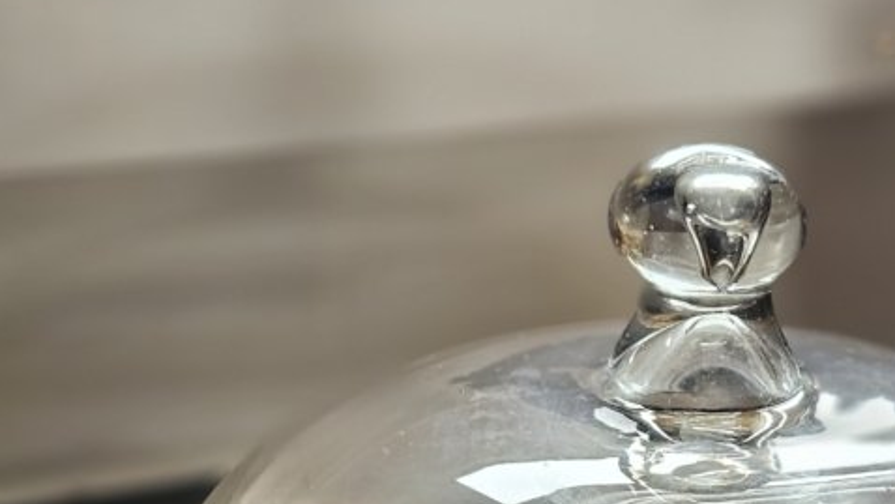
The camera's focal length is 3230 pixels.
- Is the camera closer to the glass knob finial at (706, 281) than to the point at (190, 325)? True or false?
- true
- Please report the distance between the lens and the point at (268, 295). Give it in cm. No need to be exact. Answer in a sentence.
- I'd say 91 cm.
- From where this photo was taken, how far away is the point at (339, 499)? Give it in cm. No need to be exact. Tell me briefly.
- About 69 cm.
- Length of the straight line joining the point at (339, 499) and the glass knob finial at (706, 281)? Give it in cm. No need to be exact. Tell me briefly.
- Best guess: 9 cm.
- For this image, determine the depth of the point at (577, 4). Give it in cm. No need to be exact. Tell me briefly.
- 89 cm from the camera.
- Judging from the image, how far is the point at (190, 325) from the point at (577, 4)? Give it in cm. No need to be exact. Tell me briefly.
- Close to 14 cm.
